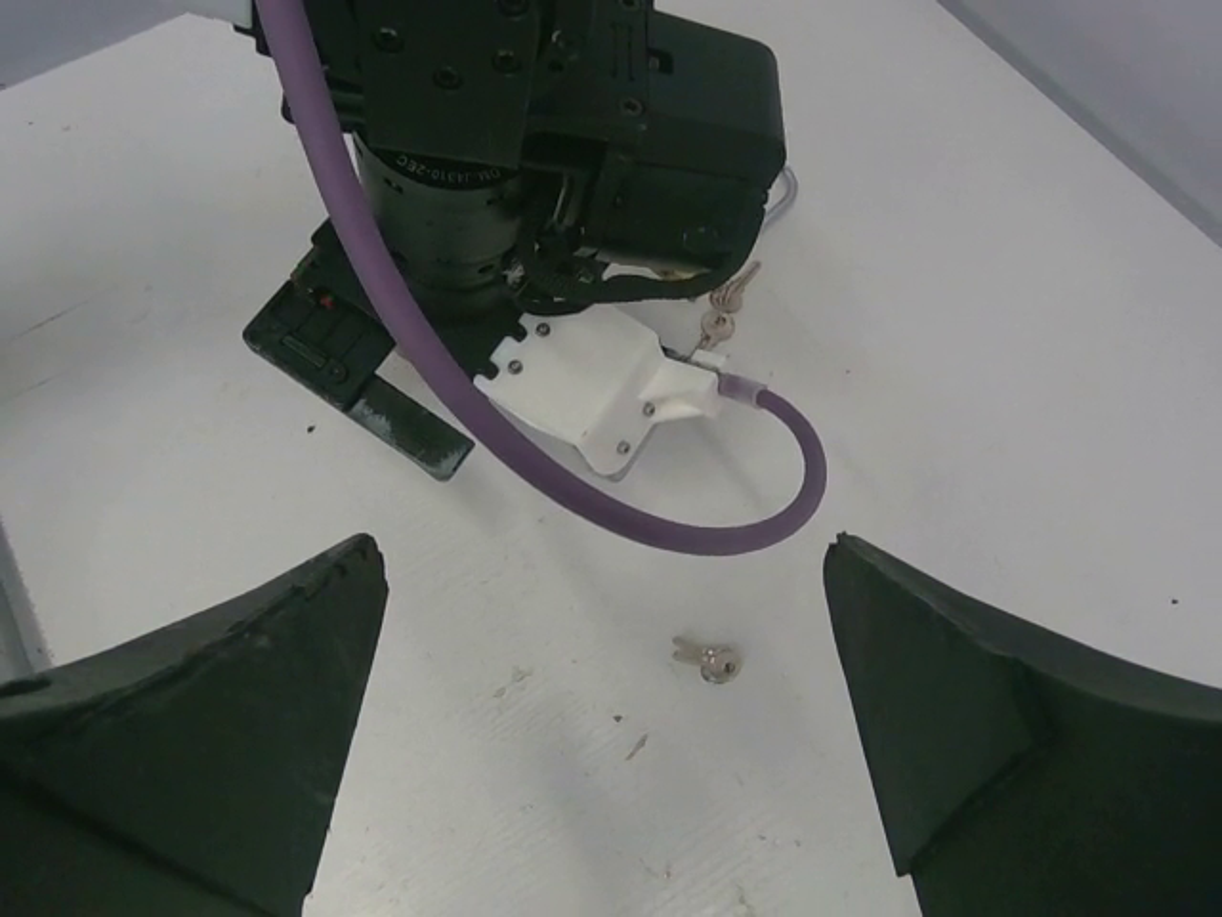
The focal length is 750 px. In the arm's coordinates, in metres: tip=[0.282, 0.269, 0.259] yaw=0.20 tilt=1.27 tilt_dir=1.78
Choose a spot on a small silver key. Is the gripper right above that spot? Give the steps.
Small silver key: at (718, 663)
Going straight down, the gripper lands at: (621, 680)
Offset right in the picture ~ 0.049 m
Offset up in the picture ~ 0.009 m
Picture right, in the arm's axes = (cos(yaw), sin(yaw)) = (cos(0.20), sin(0.20)) = (0.980, 0.199)
Picture up, in the arm's axes = (-sin(yaw), cos(yaw)) = (-0.199, 0.980)
Move = offset right * picture right + offset up * picture up = 0.049 * (0.980, 0.199) + 0.009 * (-0.199, 0.980) = (0.046, 0.019) m
Target = tip + move = (0.282, 0.269) + (0.046, 0.019) = (0.328, 0.288) m
Distance to move = sqrt(0.046**2 + 0.019**2) = 0.050 m
Lined up (within 0.02 m)? 0.050 >= 0.02, so no
